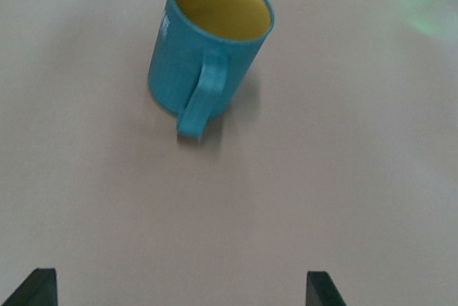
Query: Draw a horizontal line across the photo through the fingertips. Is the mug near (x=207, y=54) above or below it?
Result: above
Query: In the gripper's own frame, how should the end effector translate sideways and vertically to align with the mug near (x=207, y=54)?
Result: right: 0.3 in, up: 3.7 in
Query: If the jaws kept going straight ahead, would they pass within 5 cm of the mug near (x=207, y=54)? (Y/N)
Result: N
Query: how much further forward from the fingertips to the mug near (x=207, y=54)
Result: 5.2 in
